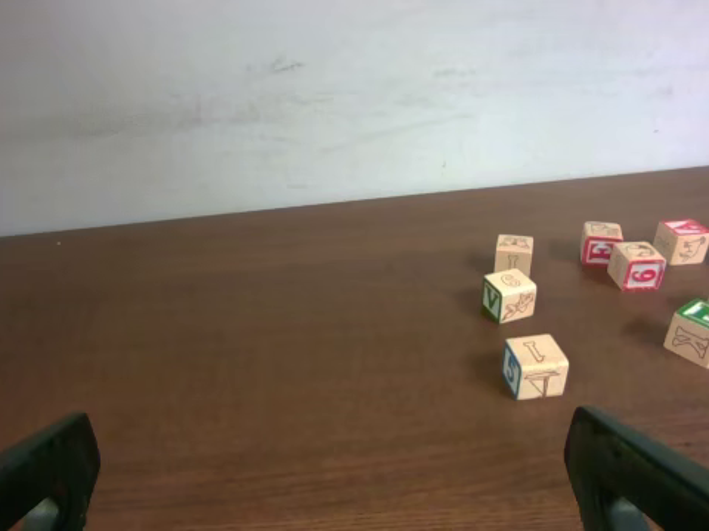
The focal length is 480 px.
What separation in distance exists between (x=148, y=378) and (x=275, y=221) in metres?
0.281

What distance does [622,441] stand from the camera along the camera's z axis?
8.0cm

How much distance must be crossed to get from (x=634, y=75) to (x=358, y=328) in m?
0.469

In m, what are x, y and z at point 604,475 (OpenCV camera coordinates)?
(0.043, 0.037, 0.084)

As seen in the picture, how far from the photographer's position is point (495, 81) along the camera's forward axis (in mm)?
578

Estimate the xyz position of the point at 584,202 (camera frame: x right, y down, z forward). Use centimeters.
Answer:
(27.3, -7.5, 58.1)

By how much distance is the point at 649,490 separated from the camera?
0.073 metres

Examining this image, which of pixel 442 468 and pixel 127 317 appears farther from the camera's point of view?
pixel 127 317

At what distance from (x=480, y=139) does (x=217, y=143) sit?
1.089ft

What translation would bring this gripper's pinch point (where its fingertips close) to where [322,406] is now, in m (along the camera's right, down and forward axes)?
(-0.018, 0.065, 0.242)

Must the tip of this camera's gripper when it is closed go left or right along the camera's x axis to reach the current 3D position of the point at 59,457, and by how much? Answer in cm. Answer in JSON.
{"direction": "left", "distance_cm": 4.6}

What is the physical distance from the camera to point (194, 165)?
61.1 cm

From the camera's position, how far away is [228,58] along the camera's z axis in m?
0.546

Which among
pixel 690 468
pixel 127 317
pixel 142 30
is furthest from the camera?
pixel 142 30

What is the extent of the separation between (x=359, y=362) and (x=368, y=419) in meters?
0.058

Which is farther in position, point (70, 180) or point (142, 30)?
point (70, 180)

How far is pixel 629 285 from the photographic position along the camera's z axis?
0.421m

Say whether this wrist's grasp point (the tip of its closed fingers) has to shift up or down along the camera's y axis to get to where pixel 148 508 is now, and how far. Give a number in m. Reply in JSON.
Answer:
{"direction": "down", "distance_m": 0.110}

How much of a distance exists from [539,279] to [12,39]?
0.624 m

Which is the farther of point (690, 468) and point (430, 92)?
point (430, 92)

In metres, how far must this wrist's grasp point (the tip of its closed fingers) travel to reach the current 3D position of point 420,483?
0.212

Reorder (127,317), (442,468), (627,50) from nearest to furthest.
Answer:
(442,468)
(127,317)
(627,50)

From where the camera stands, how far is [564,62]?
1.872ft

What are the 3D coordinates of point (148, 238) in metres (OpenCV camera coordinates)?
(-0.263, -0.035, 0.601)

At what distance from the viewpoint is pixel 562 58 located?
569mm

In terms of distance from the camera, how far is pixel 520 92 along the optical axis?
1.922ft

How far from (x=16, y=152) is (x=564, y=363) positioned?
0.662m
